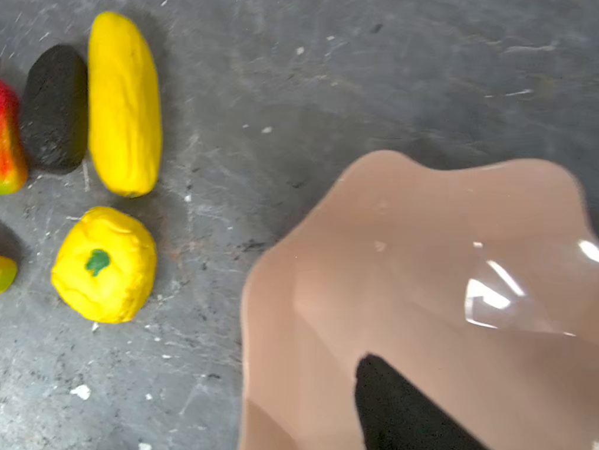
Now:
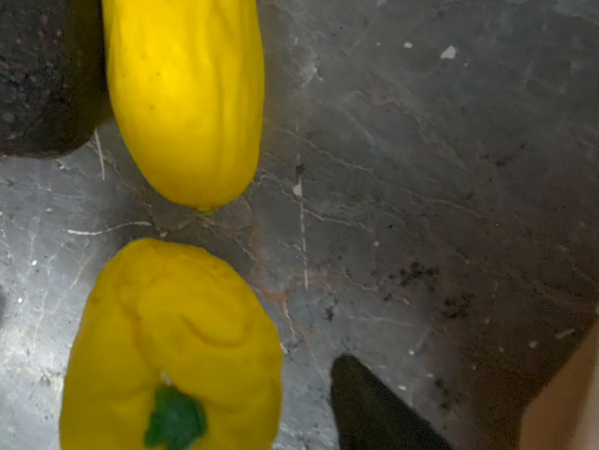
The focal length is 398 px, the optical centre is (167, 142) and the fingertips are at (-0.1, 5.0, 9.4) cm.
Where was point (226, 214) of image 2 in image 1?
[150, 210]
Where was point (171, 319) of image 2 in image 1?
[101, 225]
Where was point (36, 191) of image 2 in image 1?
[52, 196]
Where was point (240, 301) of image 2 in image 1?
[135, 225]
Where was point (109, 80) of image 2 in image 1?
[88, 136]
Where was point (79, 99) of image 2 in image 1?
[74, 143]
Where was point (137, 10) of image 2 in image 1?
[98, 107]
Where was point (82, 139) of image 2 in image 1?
[77, 164]
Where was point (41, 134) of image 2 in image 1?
[57, 155]
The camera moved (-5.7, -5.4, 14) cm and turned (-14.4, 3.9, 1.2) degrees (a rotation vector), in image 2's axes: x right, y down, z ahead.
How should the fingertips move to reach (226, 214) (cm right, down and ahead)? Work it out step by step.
Match in image 1: (150, 210)
Lens distortion: small
Corrected for the turn = (150, 210) rotated by (14.4, -3.9, -1.2) degrees = (123, 110)
Disparity in y = 110 - 214 = -104 px
Pixels from centre = 110 - 142 = -32 px
Depth = (focal length * move down - pixels from centre * move ahead) / disparity = (398 * (-5.4) - (-32) * 14) / (-104) = (-2149.2 - (-448)) / (-104) = -1701.2 / (-104) = 16.4 cm
Right of the camera ~ 2.4 cm
Down from the camera ~ 2.8 cm
Offset = (right, down, depth) - fingertips = (2.4, 2.8, 16.4) - (-0.1, 5.0, 9.4) = (2.5, -2.2, 7.0) cm
Is that point where the fingertips would close? no
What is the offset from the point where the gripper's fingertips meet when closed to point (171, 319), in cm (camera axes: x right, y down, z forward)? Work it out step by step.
Match in image 1: (101, 225)
Lens distortion: small
Corrected for the turn = (101, 225) rotated by (14.4, -3.9, -1.2) degrees = (75, 126)
Disparity in y = 126 - 319 = -193 px
Pixels from centre = 126 - 142 = -16 px
Depth = (focal length * move down - pixels from centre * move ahead) / disparity = (398 * (-5.4) - (-16) * 14) / (-193) = (-2149.2 - (-224)) / (-193) = -1925.2 / (-193) = 10.0 cm
Right of the camera ~ 0.1 cm
Down from the camera ~ 4.1 cm
Offset = (right, down, depth) - fingertips = (0.1, 4.1, 10.0) - (-0.1, 5.0, 9.4) = (0.2, -0.9, 0.6) cm
Is that point where the fingertips would close? maybe
